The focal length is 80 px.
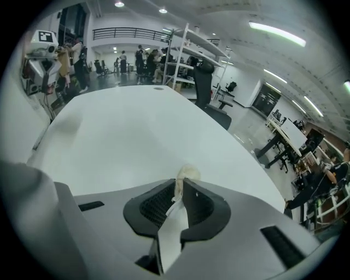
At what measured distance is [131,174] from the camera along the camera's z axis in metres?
0.108

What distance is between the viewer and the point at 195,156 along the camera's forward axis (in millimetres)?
156

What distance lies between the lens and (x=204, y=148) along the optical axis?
0.570 feet

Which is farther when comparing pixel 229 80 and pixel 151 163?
pixel 229 80

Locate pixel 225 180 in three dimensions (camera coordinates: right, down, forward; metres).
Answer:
(0.083, 0.074, 0.130)

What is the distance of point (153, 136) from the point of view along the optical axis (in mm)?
168

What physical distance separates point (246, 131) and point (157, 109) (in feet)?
9.365

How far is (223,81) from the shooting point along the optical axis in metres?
4.748

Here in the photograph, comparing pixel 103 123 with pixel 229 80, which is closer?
pixel 103 123

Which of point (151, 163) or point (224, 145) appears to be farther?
point (224, 145)

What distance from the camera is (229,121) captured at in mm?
1085

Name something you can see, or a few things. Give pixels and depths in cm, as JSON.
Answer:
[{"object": "tissue", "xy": [185, 175], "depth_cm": 11.5}]

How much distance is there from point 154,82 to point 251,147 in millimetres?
3644

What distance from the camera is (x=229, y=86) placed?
464.4 centimetres

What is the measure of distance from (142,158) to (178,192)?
3.07 inches

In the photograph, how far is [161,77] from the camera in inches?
104.43

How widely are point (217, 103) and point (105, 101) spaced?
13.960ft

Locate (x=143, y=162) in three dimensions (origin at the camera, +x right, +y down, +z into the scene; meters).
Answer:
(-0.058, 0.038, 0.125)
